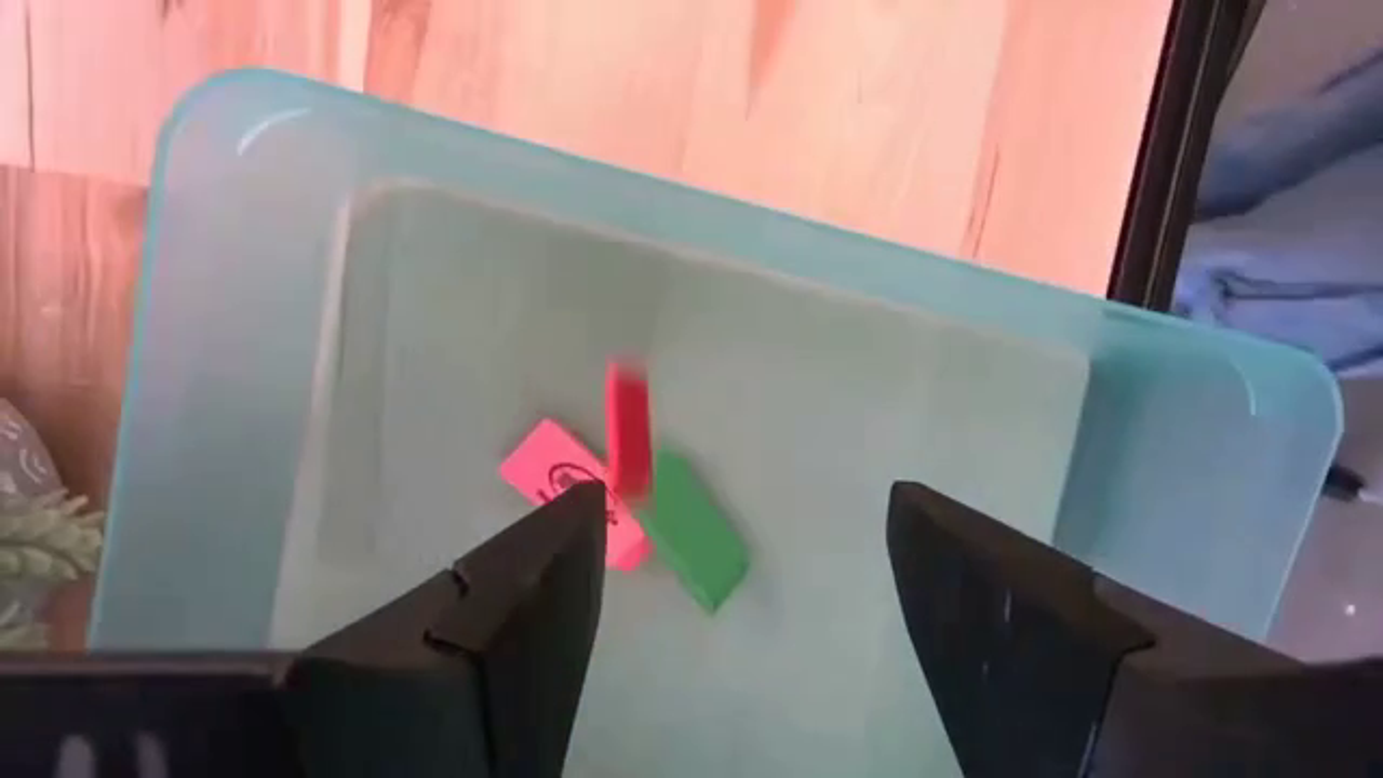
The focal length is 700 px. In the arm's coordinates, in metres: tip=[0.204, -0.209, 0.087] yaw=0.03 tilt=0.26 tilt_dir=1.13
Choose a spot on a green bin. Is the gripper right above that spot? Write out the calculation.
Green bin: pixel (258, 282)
Spot straight below the gripper: (688, 417)
Error right in the image ≈ -0.115 m
Error up in the image ≈ 0.040 m
Image right, in the arm's axes = (cos(yaw), sin(yaw)) = (cos(0.03), sin(0.03)) = (1.000, 0.030)
Image up, in the arm's axes = (-sin(yaw), cos(yaw)) = (-0.030, 1.000)
Move = error right × image right + error up × image up = -0.115 × (1.000, 0.030) + 0.040 × (-0.030, 1.000) = (-0.116, 0.037) m
New position = tip + move = (0.204, -0.209) + (-0.116, 0.037) = (0.088, -0.172) m
Distance to move = √((-0.116)² + 0.037²) = 0.122 m
Lined up (within 0.02 m)? 0.122 ≥ 0.02, so no
